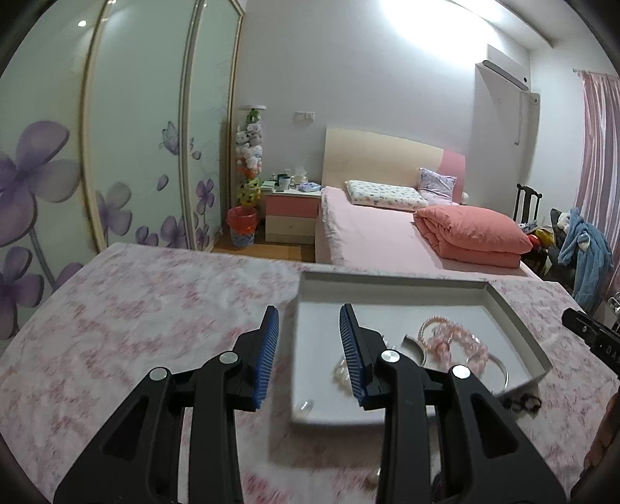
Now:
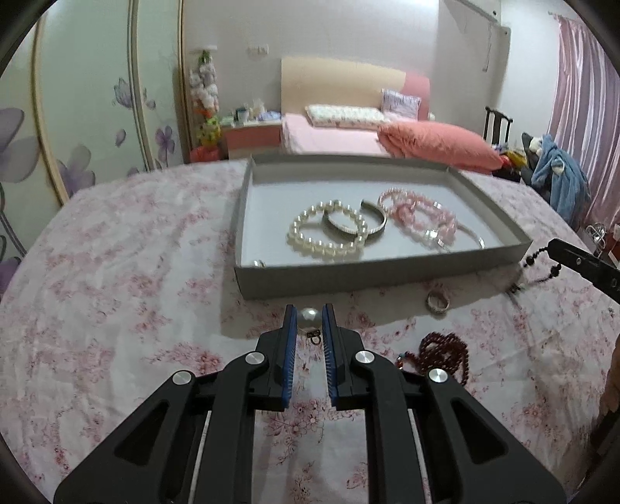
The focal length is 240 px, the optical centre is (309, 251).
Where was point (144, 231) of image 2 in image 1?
[187, 332]
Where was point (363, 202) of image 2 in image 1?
[406, 338]
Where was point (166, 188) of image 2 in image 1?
[210, 280]
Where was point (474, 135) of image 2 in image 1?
[505, 219]
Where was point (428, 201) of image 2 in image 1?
[464, 332]
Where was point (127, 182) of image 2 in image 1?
[168, 256]
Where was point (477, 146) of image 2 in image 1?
[508, 231]
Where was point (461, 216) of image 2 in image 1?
[493, 342]
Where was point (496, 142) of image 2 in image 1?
[526, 221]
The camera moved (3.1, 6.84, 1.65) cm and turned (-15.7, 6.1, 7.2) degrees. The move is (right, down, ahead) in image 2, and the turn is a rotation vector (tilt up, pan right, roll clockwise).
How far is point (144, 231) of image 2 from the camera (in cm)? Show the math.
In image 1: (187, 332)
Lens distortion: too large to triangulate
Depth by eye ≈ 22.5 cm
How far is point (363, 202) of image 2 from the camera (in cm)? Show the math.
In image 1: (406, 338)
Lens distortion: too large to triangulate
Depth by eye ≈ 26.1 cm
